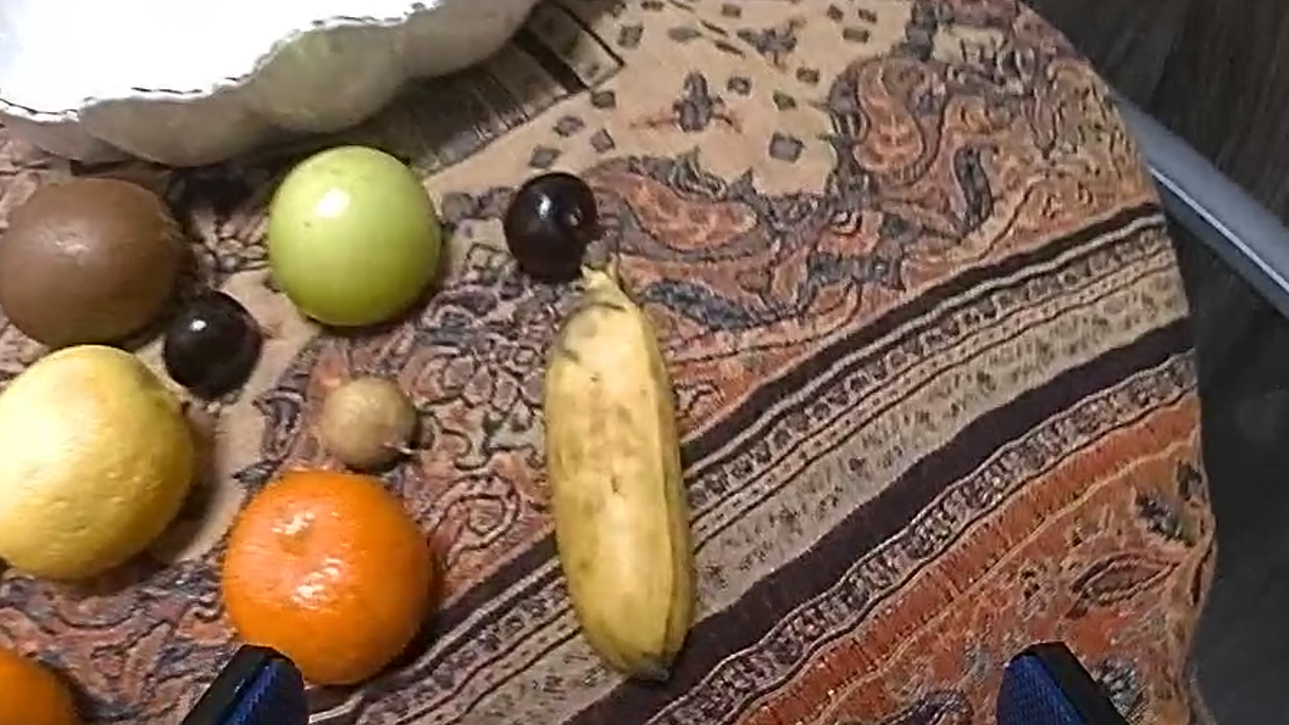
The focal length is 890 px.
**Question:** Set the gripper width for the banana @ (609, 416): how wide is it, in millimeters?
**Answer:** About 28 millimeters.

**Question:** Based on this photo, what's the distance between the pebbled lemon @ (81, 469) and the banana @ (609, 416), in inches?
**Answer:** Roughly 4.8 inches.

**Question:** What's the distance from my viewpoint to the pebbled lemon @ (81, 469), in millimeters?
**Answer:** Its depth is about 169 millimeters.

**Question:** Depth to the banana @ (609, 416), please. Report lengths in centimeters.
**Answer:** It's roughly 19.2 centimeters from the lens.

